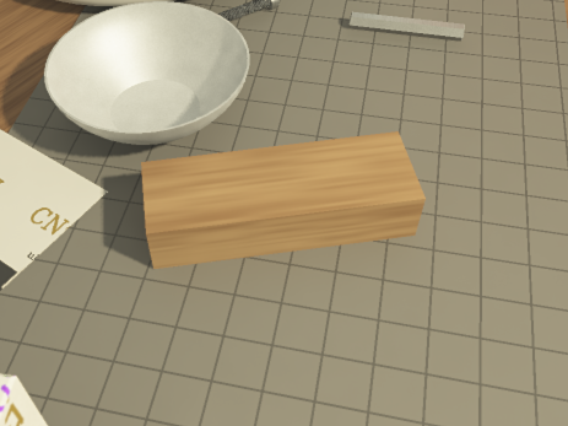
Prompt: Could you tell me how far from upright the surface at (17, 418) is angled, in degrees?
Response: 0°

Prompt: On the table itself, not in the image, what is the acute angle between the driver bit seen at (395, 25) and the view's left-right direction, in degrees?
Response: 11°

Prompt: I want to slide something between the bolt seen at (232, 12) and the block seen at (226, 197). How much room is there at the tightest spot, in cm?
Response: 10.9 centimeters

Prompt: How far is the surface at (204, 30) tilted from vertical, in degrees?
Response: 32°

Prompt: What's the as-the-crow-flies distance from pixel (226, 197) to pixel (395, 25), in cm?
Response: 15.1 centimeters

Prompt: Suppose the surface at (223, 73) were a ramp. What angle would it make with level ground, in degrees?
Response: 47°

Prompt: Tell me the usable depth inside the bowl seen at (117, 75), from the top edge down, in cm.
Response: 2.7 centimeters

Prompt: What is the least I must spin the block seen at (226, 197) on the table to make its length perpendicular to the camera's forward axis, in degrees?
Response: 10°

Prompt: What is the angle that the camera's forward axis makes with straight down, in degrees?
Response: 39°

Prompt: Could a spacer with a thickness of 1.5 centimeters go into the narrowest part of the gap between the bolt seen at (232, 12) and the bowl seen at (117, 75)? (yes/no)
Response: Yes

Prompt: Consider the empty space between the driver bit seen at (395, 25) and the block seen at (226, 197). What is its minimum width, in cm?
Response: 9.2 centimeters

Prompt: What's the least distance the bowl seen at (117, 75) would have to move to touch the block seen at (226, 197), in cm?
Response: 1.0 centimeters

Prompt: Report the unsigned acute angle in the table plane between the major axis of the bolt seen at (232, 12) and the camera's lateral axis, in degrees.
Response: 32°

